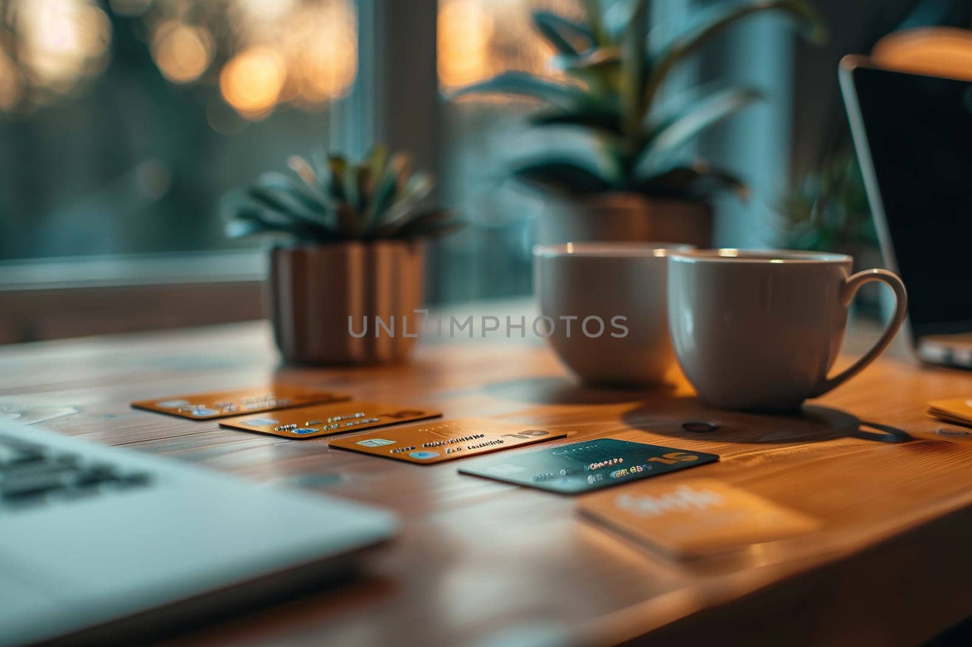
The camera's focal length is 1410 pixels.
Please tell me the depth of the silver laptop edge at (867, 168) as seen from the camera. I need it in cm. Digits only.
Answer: 81.0
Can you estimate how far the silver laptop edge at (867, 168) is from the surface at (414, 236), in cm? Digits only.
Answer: 26.3
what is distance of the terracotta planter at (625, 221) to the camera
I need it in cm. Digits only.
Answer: 89.0
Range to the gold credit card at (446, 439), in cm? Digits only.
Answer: 58.0
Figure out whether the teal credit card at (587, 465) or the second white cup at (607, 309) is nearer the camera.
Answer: teal credit card
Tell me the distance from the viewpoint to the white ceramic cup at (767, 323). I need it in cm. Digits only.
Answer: 62.3
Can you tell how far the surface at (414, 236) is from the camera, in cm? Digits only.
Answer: 79.6
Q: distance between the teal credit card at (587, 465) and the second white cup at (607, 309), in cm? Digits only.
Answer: 17.0
